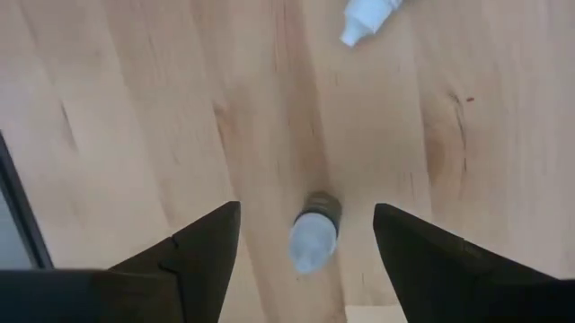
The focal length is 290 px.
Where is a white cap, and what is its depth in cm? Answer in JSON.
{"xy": [314, 232], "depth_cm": 11.2}
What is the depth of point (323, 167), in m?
0.14
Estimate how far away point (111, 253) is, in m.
0.18
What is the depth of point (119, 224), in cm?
17.6
